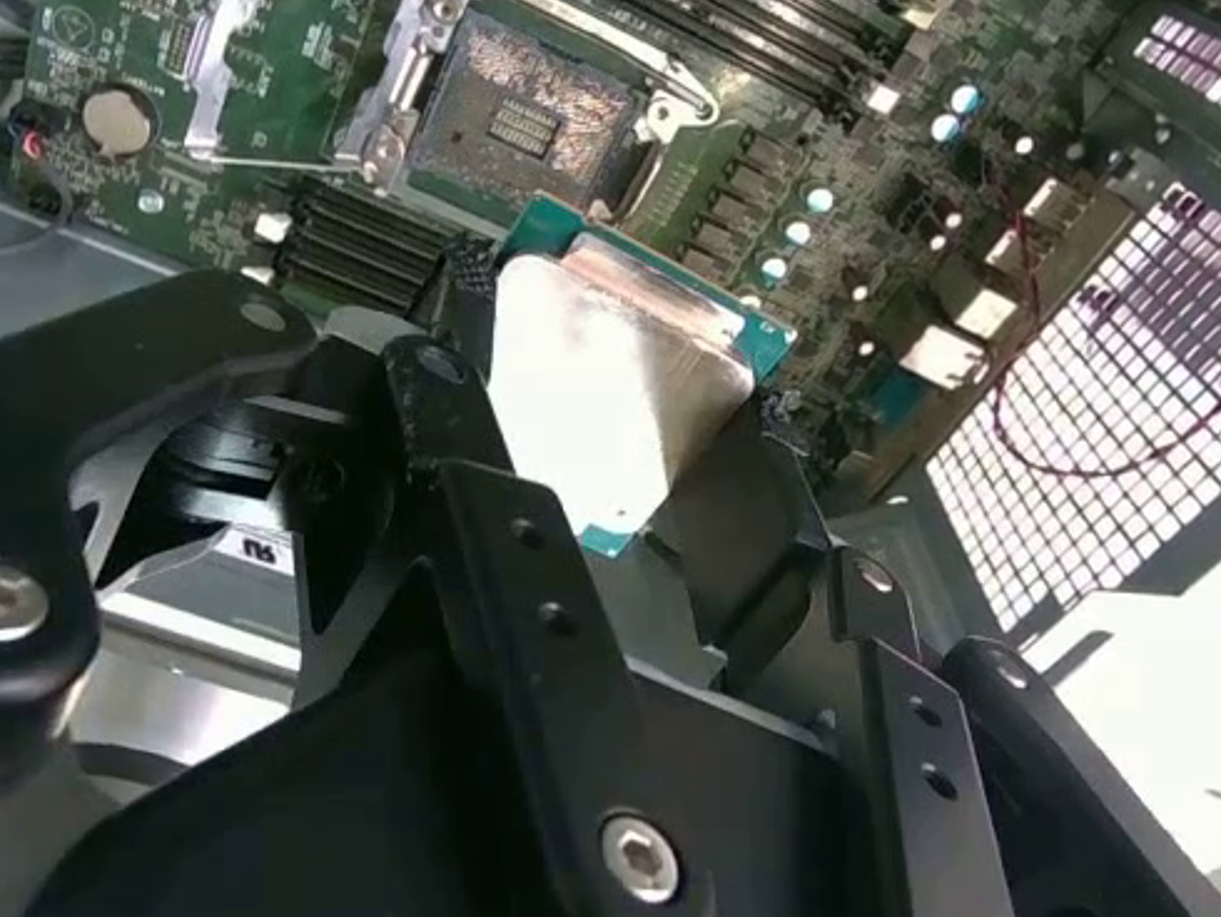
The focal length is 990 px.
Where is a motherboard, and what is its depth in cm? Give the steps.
Location: (788, 58)
Edge pixels: (43, 148), (1090, 148)
Apparent span = 1090 − 43 = 1047 px
Real span ≈ 31.9 cm
Distance from the camera = focal length × real span / apparent span = 990 × 31.9 / 1047 = 30.2 cm
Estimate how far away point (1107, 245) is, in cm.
28.1
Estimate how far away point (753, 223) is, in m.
0.32
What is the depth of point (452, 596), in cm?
8.0
